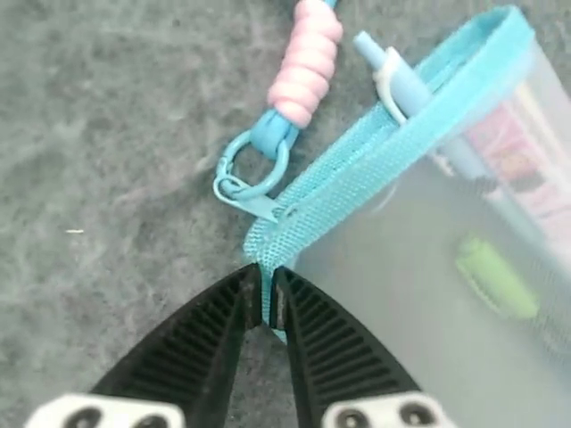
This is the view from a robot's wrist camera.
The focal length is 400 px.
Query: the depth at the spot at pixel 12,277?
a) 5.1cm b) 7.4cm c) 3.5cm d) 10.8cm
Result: d
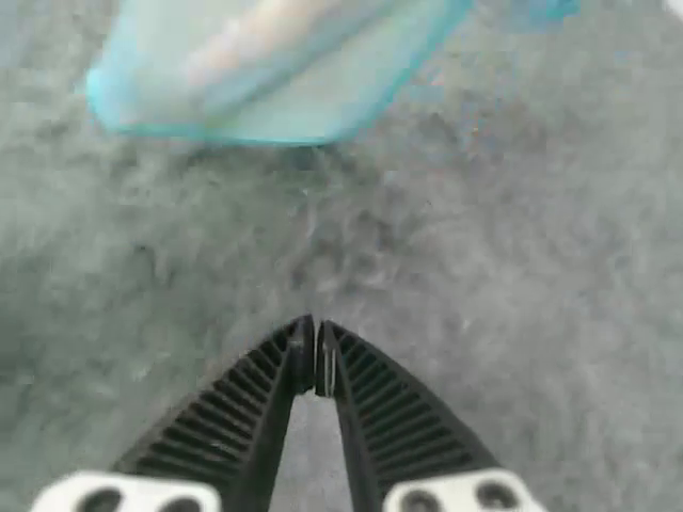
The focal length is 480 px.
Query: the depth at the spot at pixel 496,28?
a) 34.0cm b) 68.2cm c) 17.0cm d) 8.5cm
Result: a
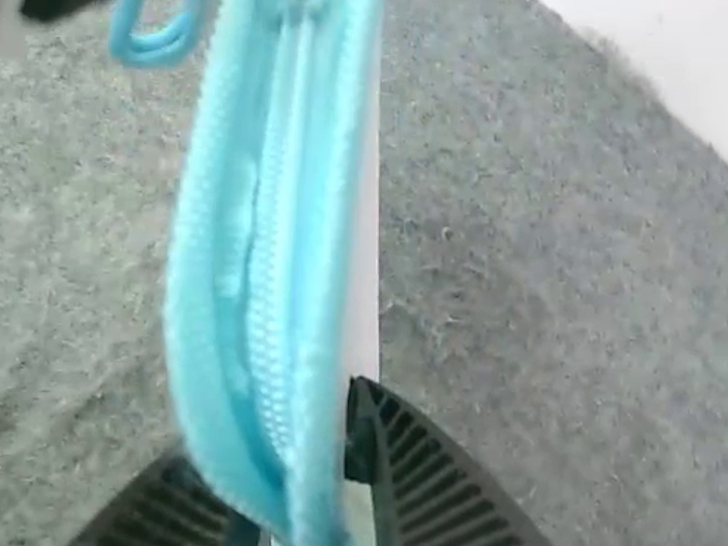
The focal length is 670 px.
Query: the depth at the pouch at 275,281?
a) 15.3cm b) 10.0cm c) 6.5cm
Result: b
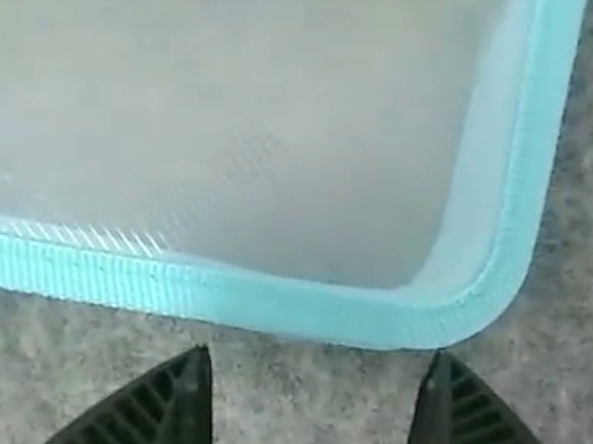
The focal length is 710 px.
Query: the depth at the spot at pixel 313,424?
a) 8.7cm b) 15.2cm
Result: b
